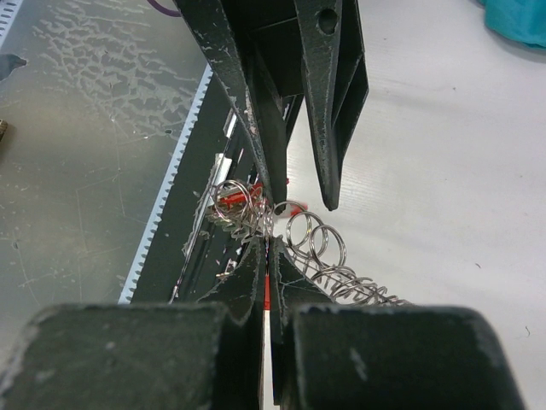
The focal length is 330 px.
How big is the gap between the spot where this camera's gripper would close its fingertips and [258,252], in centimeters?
2.9

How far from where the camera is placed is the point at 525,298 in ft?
1.156

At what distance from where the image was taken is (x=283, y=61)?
6.93 inches

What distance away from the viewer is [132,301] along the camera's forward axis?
40.7 cm

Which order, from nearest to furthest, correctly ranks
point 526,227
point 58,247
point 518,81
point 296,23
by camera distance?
point 296,23 → point 526,227 → point 518,81 → point 58,247

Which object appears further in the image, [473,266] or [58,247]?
[58,247]

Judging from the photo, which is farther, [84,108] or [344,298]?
[84,108]

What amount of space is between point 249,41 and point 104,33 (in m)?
0.441

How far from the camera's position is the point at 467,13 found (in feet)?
1.378

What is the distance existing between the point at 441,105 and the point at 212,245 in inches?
12.91

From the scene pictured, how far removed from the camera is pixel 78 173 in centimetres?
44.9

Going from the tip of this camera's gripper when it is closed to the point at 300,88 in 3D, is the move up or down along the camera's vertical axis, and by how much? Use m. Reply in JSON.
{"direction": "up", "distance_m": 0.086}

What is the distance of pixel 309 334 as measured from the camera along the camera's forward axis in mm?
34

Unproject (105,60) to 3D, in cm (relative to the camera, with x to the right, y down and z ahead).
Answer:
(-24.3, -21.1, 47.8)

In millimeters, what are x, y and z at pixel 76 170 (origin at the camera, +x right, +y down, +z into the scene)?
(-268, -49, 450)

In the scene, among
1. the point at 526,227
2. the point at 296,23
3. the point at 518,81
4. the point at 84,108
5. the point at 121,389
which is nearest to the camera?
the point at 121,389

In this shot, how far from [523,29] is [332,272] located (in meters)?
0.362

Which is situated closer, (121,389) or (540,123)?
(121,389)

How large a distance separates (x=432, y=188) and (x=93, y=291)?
0.433 meters

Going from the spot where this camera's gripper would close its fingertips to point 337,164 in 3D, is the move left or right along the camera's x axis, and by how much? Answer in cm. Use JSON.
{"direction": "right", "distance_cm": 3.4}

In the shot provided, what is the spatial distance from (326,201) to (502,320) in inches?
12.49

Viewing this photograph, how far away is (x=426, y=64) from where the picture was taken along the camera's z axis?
1.362 ft

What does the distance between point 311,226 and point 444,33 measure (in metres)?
0.299

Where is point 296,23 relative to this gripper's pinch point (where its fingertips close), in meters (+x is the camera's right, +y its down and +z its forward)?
(0.013, -0.103, 0.006)

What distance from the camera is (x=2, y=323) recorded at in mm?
423

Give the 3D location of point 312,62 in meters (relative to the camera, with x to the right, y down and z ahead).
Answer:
(0.016, -0.059, 0.137)

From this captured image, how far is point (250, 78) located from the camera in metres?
0.151
